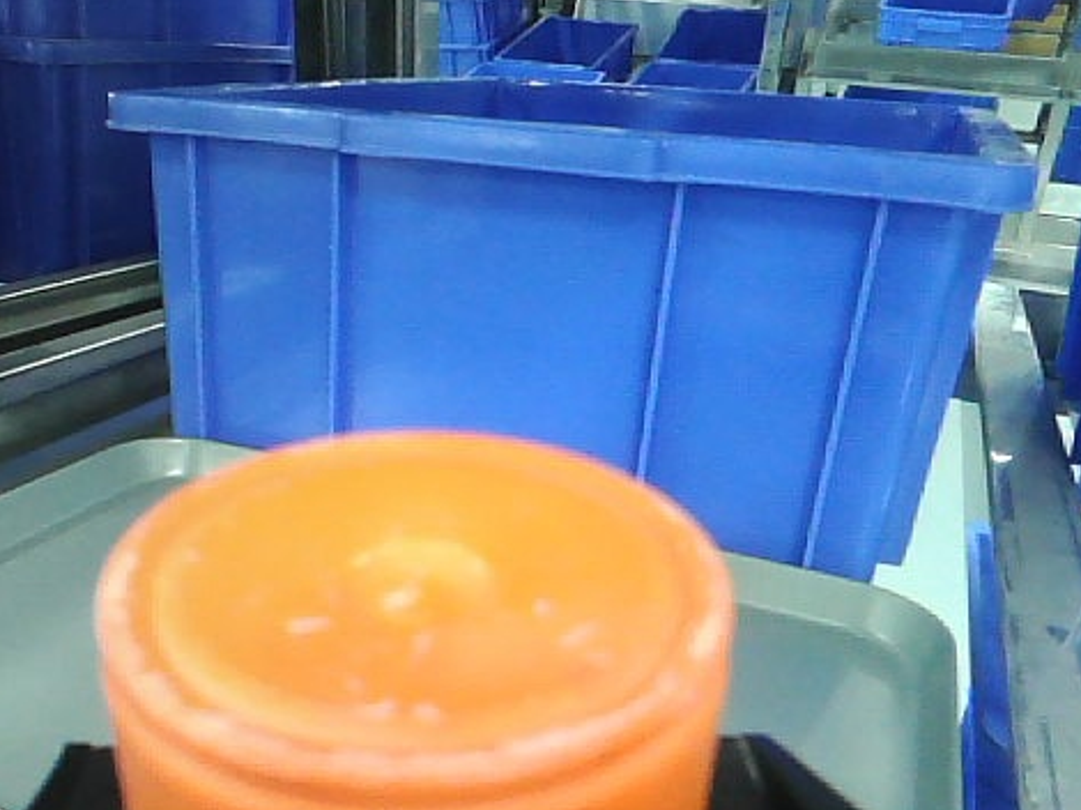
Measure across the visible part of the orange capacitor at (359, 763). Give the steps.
True size ~ 4.2 cm
Opposite edges: (118, 763), (714, 763)
Size in the image = 714 - 118 = 596 px
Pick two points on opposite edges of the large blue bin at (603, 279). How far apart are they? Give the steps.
True size ~ 33.3 cm
Opposite edges: (152, 183), (964, 356)
Size in the image = sqrt((964 - 152)**2 + (356 - 183)**2) = 830 px
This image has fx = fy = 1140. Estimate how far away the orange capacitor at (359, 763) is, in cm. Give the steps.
Depth = focal length * true size / size in the image = 1140 * 4.2 / 596 = 8.0 cm
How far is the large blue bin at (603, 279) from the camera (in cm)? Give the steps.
Depth = focal length * true size / size in the image = 1140 * 33.3 / 830 = 45.7 cm
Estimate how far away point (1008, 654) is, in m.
0.391
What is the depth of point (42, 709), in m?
0.347
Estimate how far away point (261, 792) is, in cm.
7.1
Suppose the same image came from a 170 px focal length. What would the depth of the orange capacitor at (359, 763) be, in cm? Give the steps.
Depth = focal length * true size / size in the image = 170 * 4.2 / 596 = 1.2 cm
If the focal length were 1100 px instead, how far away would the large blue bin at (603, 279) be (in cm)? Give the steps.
Depth = focal length * true size / size in the image = 1100 * 33.3 / 830 = 44.1 cm
